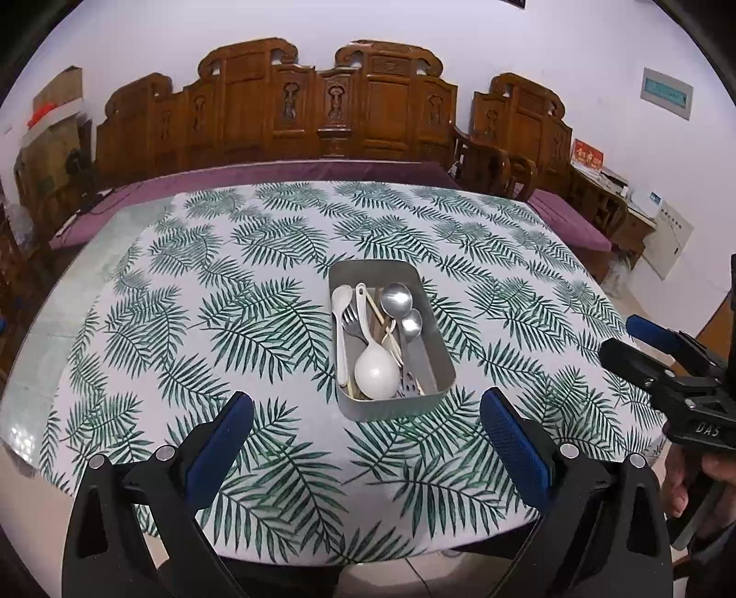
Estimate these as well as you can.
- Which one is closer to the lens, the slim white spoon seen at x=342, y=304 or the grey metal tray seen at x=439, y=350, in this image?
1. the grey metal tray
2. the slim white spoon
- 1. the grey metal tray
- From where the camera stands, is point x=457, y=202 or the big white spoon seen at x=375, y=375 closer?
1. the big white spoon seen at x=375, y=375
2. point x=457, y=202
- 1. the big white spoon seen at x=375, y=375
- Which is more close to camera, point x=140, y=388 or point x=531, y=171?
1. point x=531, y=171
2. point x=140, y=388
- 2. point x=140, y=388
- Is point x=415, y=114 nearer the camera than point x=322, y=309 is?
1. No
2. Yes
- 1. No
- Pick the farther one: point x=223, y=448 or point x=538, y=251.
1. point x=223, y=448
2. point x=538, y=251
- 2. point x=538, y=251
